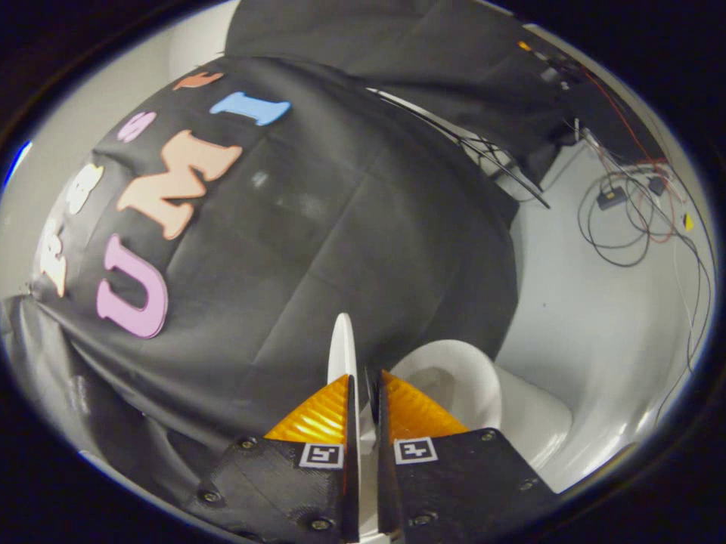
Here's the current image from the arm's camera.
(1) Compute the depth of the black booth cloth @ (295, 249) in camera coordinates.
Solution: ~69.2cm
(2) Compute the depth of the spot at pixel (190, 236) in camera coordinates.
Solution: ~61.2cm
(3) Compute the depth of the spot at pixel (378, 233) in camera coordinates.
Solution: ~74.4cm
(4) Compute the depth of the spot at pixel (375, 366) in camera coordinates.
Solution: ~71.9cm
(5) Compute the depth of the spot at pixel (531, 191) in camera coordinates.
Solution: ~90.5cm
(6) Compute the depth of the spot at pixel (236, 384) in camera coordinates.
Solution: ~62.6cm
